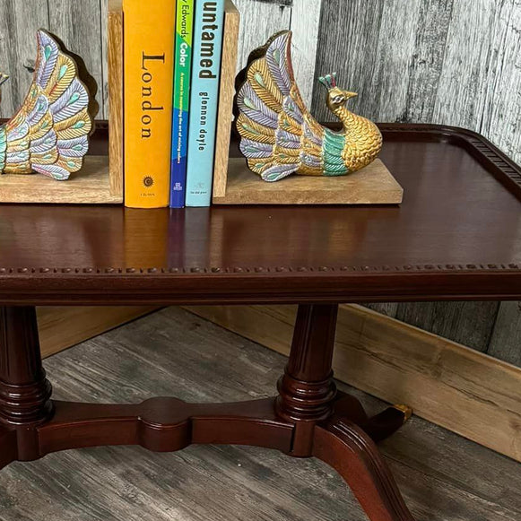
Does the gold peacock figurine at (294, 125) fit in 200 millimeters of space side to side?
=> yes
